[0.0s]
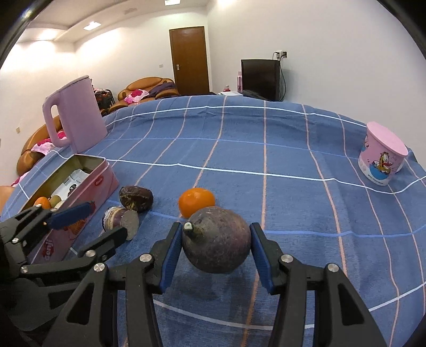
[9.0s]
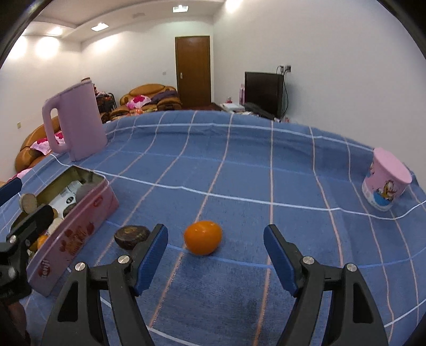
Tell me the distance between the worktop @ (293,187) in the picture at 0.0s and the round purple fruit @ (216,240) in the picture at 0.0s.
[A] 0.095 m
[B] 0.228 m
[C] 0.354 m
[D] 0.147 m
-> D
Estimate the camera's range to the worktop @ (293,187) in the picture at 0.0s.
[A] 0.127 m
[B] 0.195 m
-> B
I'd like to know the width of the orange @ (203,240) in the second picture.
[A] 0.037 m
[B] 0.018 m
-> A
